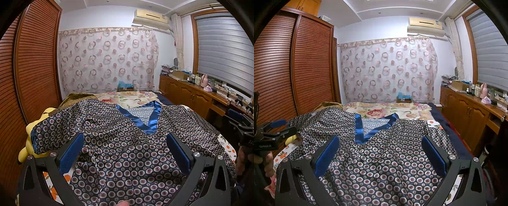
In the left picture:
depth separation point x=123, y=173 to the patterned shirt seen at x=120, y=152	0.2 feet.
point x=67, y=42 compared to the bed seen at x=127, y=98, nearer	The bed seen at x=127, y=98.
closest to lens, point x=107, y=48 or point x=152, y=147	Point x=152, y=147.
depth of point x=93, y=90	6.8 feet.
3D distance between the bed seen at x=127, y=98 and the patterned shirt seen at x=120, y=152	3.4 feet.
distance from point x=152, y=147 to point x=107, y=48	6.8 feet.
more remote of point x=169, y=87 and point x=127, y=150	Point x=169, y=87.
